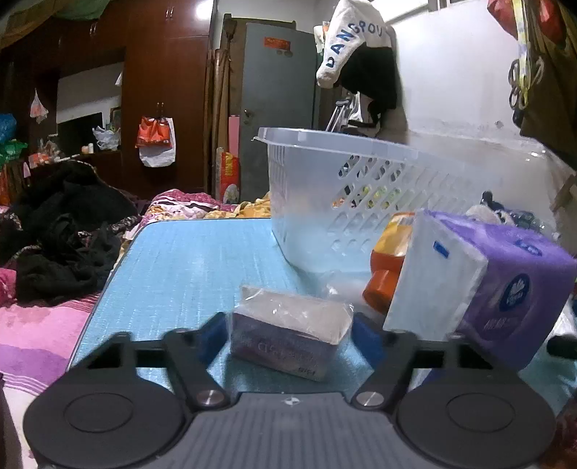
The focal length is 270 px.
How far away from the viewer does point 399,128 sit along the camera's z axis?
1.288 metres

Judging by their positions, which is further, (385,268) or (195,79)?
(195,79)

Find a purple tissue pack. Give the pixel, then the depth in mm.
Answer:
[489,277], 86 mm

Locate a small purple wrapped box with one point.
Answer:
(289, 336)

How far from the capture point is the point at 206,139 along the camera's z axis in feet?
7.326

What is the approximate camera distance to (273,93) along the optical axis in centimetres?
239.8

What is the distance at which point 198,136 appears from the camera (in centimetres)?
212.8

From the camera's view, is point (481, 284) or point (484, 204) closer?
point (481, 284)

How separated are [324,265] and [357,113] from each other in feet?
4.669

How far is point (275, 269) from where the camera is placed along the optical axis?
0.257 m

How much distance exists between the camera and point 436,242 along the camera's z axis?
0.393 ft

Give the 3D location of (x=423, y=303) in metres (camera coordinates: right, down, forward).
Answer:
(0.071, 0.035, 0.126)

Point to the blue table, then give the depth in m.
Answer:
(188,259), 0.260 m

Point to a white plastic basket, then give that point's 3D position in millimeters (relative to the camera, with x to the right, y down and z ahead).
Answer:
(362,179), at (60, -46, 214)

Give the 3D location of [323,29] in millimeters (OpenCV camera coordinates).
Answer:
(204, -1241, 1280)

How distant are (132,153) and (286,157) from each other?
7.673 feet

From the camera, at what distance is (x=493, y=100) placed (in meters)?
0.684

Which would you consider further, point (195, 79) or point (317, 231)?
point (195, 79)

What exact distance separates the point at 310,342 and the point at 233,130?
265.6cm

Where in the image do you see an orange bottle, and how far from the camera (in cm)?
(391, 259), 18.1 cm

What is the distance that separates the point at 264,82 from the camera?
7.629ft

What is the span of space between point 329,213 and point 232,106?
8.560 ft
